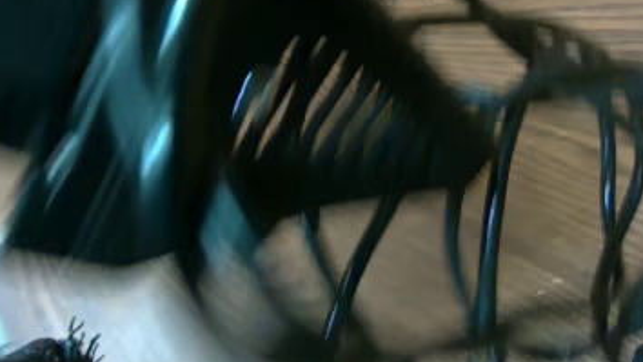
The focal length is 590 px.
Prompt: Which would the camera see as farther away: the point at (173, 339) or the point at (178, 241)?
a: the point at (178, 241) b: the point at (173, 339)
Response: b: the point at (173, 339)

Prompt: Say whether the point at (40, 184) sits closer to the lens than the point at (395, 299) does.
a: No b: Yes
Response: b: Yes

Prompt: For the point at (137, 324) and the point at (162, 166), whose distance to the camera is larger?
a: the point at (137, 324) b: the point at (162, 166)
Response: a: the point at (137, 324)

